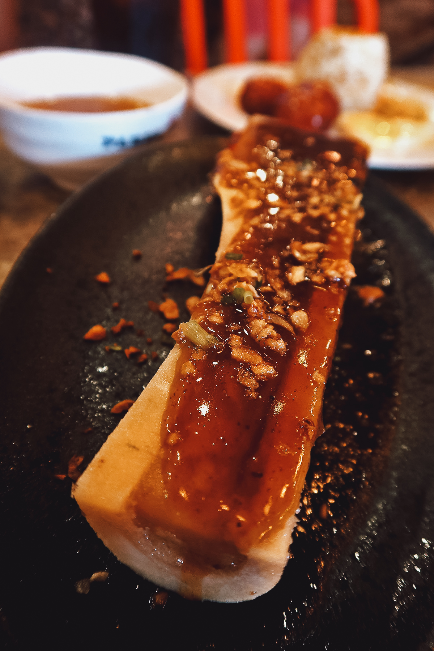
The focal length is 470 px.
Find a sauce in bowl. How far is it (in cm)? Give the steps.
Pixel: (87, 104)
Edge pixels: (22, 104), (149, 104)
Size in pixels = 149 - 22 = 127 px
Actual size ≈ 8.3 cm
Distance from the camera = focal length × actual size / size in pixels = 470 × 8.3 / 127 = 30.7 cm
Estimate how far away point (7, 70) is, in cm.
28.6
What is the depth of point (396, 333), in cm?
22.5
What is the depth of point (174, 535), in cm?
14.3
